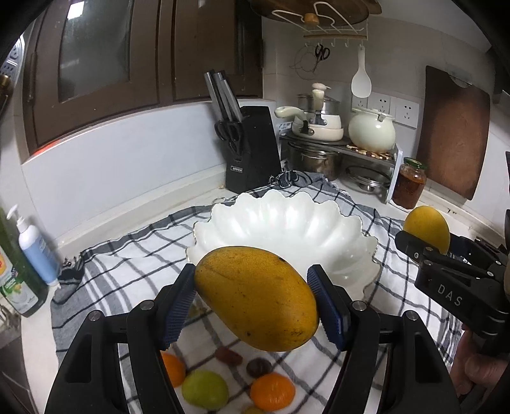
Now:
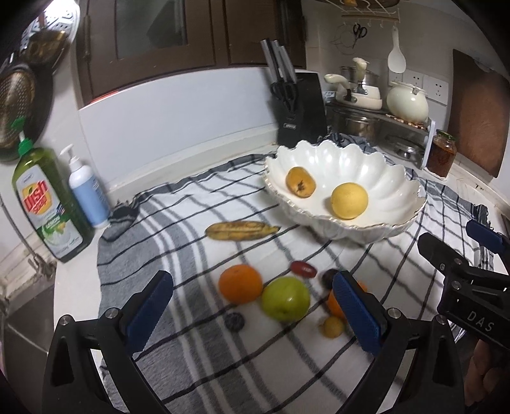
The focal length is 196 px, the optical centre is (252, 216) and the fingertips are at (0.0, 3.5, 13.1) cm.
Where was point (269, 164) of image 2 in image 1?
[198, 232]
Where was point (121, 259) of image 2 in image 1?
[70, 325]
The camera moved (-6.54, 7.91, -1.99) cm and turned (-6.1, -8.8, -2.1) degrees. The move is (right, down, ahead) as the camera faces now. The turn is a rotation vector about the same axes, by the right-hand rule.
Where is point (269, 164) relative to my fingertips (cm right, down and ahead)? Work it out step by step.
Same point in image 1: (198, 232)
Lens distortion: small
Corrected for the turn = (198, 232) rotated by (6.1, 8.8, 2.1) degrees = (229, 210)
Shift in y = 210 - 164 = 46 px
Pixels from centre = 210 - 216 = -6 px
Depth = (focal length * move down - pixels from centre * move ahead) / shift = (196 * 7.91 - (-6) * (-1.99)) / 46 = (1550.36 - 11.94) / 46 = 1538.42 / 46 = 33.4 cm
Right of the camera: about 2.9 cm
Down from the camera: about -9.2 cm
Offset = (right, down, depth) - fingertips = (2.9, -9.2, 33.4) - (0.0, 3.5, 13.1) = (2.9, -12.7, 20.3) cm
Would closing now pinch that exact spot? no
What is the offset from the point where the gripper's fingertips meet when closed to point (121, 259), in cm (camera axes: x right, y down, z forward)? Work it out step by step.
Same point in image 1: (70, 325)
Lens distortion: too large to triangulate
Estimated depth: about 25.6 cm
Right of the camera: about -20.9 cm
Down from the camera: about 6.9 cm
Offset = (right, down, depth) - fingertips = (-20.9, 6.9, 25.6) - (0.0, 3.5, 13.1) = (-20.9, 3.4, 12.5) cm
Would closing now pinch that exact spot? no
